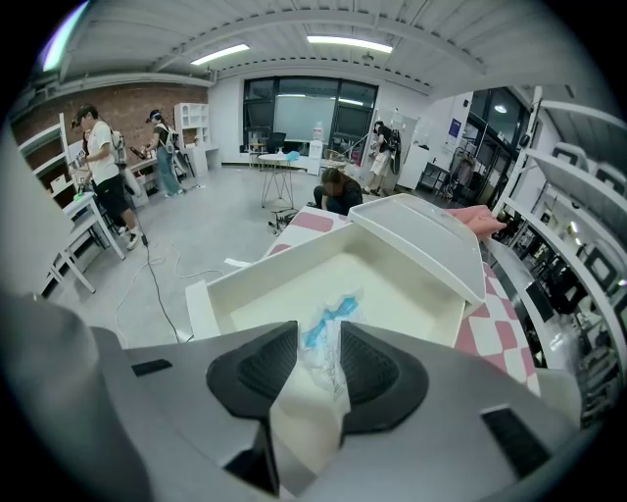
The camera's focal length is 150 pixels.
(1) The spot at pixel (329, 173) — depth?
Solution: 1.23 m
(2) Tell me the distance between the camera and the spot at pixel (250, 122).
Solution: 3.39 m
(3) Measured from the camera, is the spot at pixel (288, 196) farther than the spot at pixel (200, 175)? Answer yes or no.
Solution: no
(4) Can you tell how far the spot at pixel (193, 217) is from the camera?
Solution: 1.65 m
